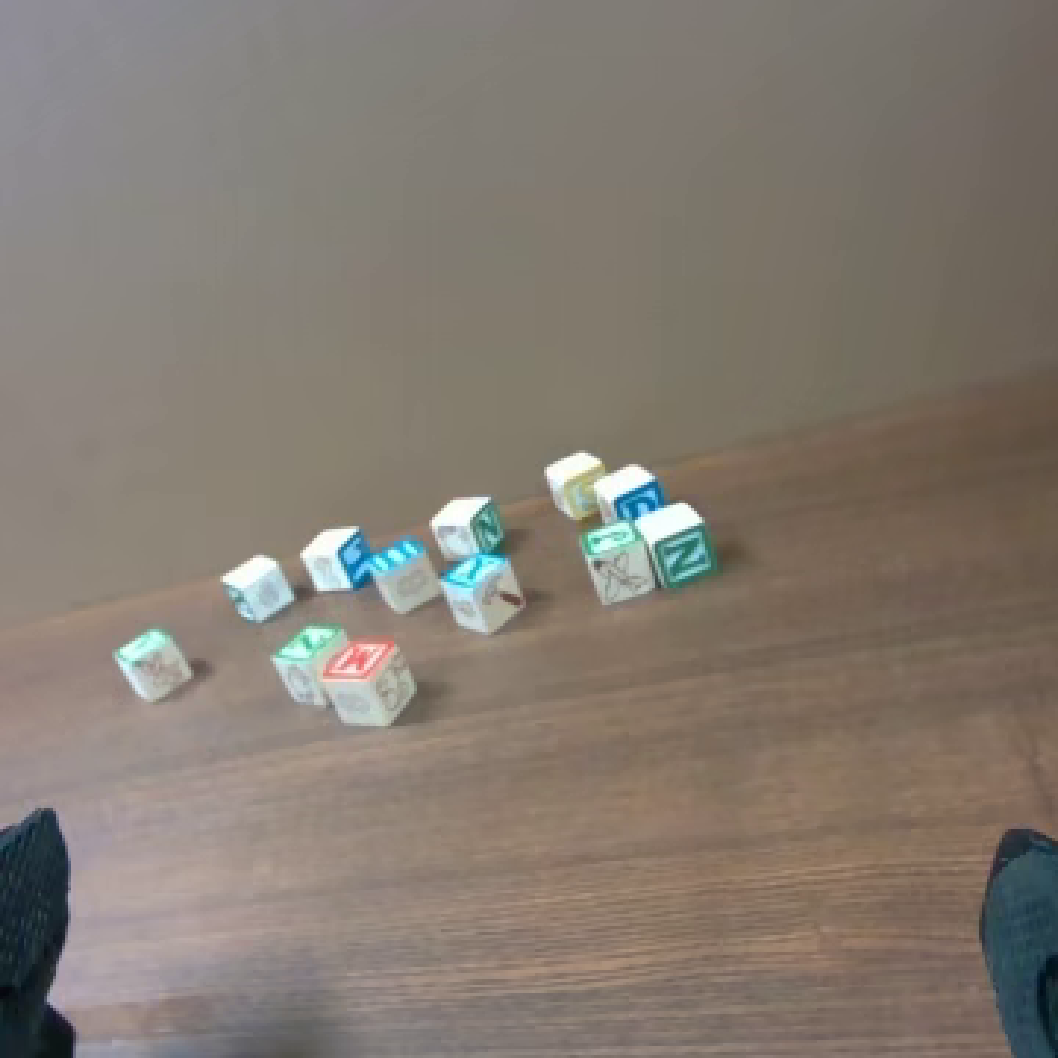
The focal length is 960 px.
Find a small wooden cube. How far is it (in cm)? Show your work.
Pixel: (615, 556)
Edge pixels: (607, 527), (630, 597)
Span in pixels = √((630 − 607)² + (597 − 527)²) = 74 px
Actual span ≈ 3.8 cm
Depth = focal length × actual span / span in pixels = 960 × 3.8 / 74 = 49.3 cm
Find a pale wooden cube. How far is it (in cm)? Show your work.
Pixel: (368, 680)
Edge pixels: (350, 645), (389, 724)
Span in pixels = √((389 − 350)² + (724 − 645)²) = 88 px
Actual span ≈ 4.3 cm
Depth = focal length × actual span / span in pixels = 960 × 4.3 / 88 = 46.9 cm
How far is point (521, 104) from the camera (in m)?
0.538
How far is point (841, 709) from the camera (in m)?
0.369
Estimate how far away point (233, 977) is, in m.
0.350
